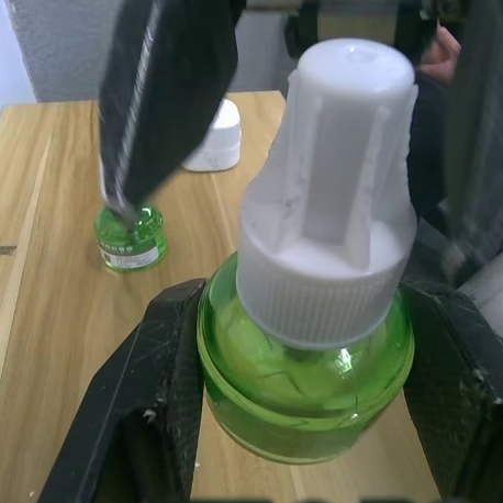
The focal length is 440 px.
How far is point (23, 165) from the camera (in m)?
0.361
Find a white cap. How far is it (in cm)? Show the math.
Position in the image: (327, 220)
Endpoints: (287, 342), (386, 46)
Apparent size = √((386 − 287)² + (342 − 46)²) = 312 px
Physical size ≈ 4.2 cm
Distance = focal length × physical size ÷ apparent size = 440 × 4.2 ÷ 312 = 5.9 cm
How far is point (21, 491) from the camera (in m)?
0.180
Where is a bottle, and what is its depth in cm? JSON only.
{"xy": [305, 343], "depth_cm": 6.4}
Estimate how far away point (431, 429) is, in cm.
7.0
